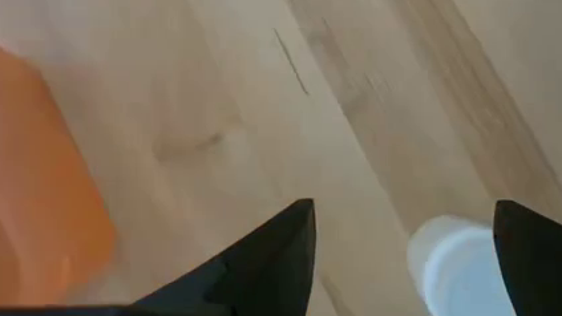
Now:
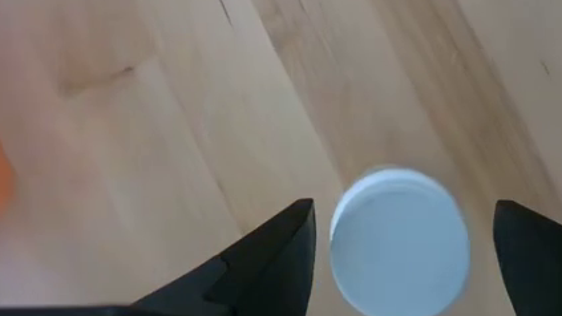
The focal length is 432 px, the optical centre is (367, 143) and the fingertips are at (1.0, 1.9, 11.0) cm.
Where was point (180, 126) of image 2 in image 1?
[263, 187]
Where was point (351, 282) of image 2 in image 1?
out of view
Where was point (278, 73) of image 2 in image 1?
[348, 138]
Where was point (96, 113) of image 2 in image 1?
[189, 178]
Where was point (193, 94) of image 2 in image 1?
[275, 158]
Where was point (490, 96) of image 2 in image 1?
[532, 157]
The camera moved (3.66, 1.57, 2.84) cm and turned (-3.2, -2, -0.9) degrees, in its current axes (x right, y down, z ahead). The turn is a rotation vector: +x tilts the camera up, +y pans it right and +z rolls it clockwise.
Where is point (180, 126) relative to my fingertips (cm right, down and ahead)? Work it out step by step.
In image 1: (263, 187)
Lens distortion: small
With the camera's turn undone = (263, 187) rotated by (3.2, 2, 0.9) degrees = (279, 161)
Disparity in x = 279 - 180 = 99 px
Pixels from centre = 279 - 367 = -88 px
Depth = (focal length · move right - pixels from centre · move ahead) / disparity = (432 · 3.66 - (-88) · 2.84) / 99 = (1581.12 - (-249.92)) / 99 = 1831.04 / 99 = 18.5 cm
Right of the camera = (x - centre x) · depth / focal length = (180 - 367) · 18.5 / 432 = -8.0 cm
Down from the camera = (y - centre y) · depth / focal length = (126 - 143) · 18.5 / 432 = -0.7 cm
Offset = (right, down, depth) - fingertips = (-8.0, -0.7, 18.5) - (1.0, 1.9, 11.0) = (-9.0, -2.6, 7.5) cm
Between the fingers? no
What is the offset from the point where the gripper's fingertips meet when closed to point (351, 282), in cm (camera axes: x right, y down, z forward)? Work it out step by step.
In image 1: out of view, so can't triangulate
Depth ≈ 10.8 cm
Right of the camera = (x - centre x) · depth / focal length = (351 - 367) · 10.8 / 432 = -0.4 cm
Down from the camera = (y - centre y) · depth / focal length = (282 - 143) · 10.8 / 432 = 3.5 cm
Offset = (right, down, depth) - fingertips = (-0.4, 3.5, 10.8) - (1.0, 1.9, 11.0) = (-1.4, 1.6, -0.2) cm
Between the fingers? maybe
